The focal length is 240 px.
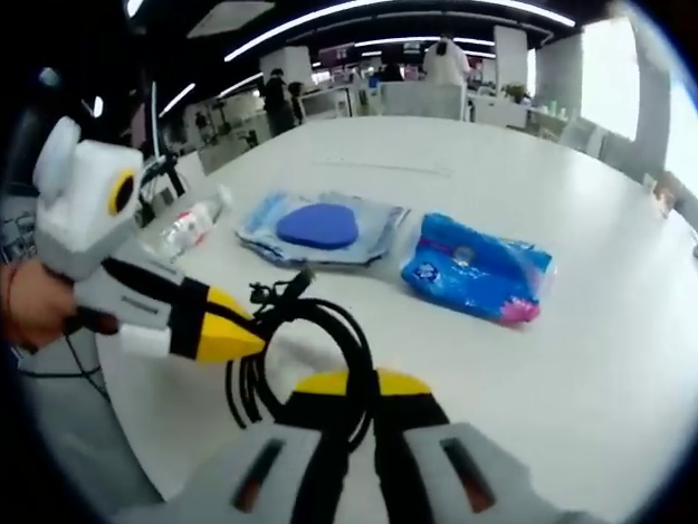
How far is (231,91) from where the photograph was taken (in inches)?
153.25

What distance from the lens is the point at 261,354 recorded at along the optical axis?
5.98 inches

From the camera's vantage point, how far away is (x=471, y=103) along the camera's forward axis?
2.03 m

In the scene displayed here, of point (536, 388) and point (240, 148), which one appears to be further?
point (240, 148)

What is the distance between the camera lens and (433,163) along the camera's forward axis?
403mm

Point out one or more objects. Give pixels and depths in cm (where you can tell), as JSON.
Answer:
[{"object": "pouch", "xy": [316, 227], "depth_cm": 27.6}, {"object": "cable coil", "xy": [316, 331]}]

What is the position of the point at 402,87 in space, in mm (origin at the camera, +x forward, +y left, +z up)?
(995, -279, 957)

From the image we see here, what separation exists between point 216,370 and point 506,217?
1.234 feet

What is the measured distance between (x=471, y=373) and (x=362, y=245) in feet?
0.53

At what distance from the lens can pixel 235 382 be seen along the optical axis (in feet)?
0.53

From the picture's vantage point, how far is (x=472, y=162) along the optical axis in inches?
15.57

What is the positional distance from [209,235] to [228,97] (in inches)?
231.18

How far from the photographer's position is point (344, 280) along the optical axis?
0.737ft

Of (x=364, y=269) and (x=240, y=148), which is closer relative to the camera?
(x=364, y=269)

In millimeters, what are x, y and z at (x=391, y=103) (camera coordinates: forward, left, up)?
(1064, -223, 880)

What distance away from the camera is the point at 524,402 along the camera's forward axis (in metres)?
0.11

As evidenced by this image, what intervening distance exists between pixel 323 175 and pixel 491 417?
441mm

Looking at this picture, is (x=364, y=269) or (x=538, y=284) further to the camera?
(x=364, y=269)
